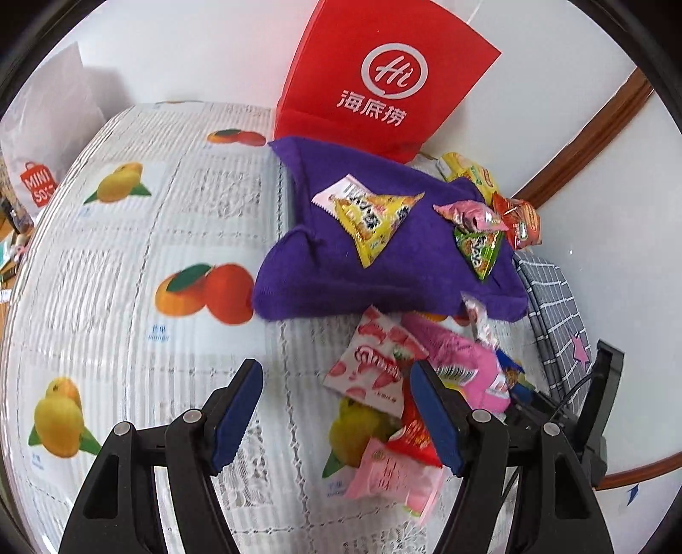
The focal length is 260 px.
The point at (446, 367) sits 173mm from the camera.
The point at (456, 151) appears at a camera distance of 487mm.
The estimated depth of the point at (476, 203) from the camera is 331mm.
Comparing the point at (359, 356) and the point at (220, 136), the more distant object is the point at (220, 136).
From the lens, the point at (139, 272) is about 173mm away.
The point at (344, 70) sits 227mm from the camera.
